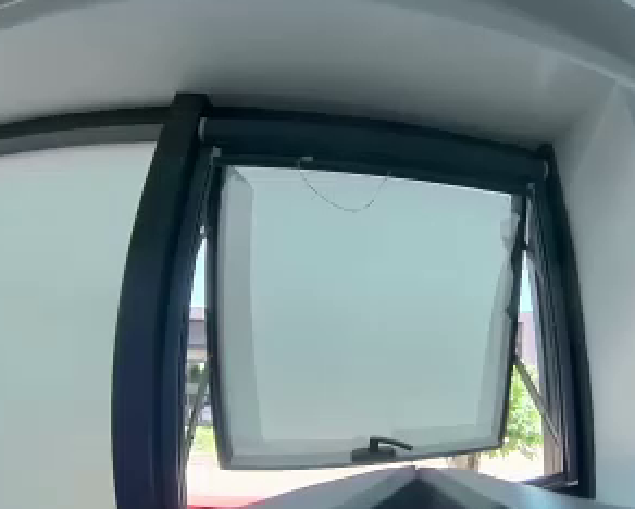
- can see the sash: yes
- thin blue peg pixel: thin blue peg not visible
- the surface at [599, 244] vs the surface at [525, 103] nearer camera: the surface at [599, 244]
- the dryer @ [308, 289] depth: no dryer in this image
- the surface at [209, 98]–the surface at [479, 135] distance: 0.678 m
